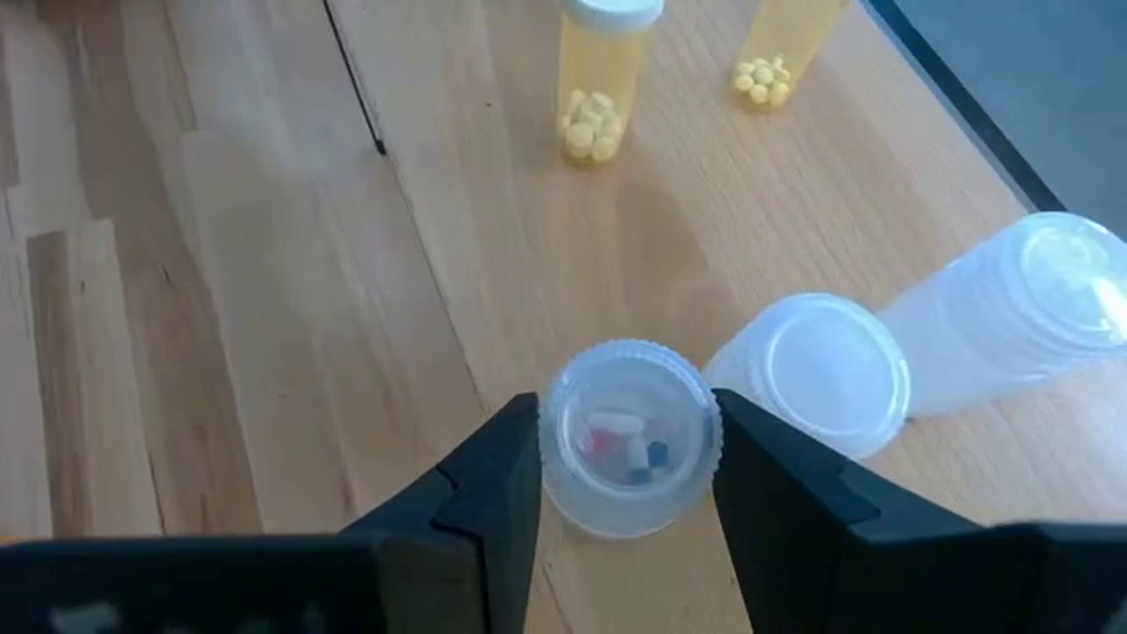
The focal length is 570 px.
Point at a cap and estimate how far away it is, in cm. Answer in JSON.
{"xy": [631, 412], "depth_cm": 10.1}
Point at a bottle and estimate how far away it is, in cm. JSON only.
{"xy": [1015, 314], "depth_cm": 11.7}
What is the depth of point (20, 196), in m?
0.327
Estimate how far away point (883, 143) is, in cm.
20.2
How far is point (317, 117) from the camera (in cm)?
36.4
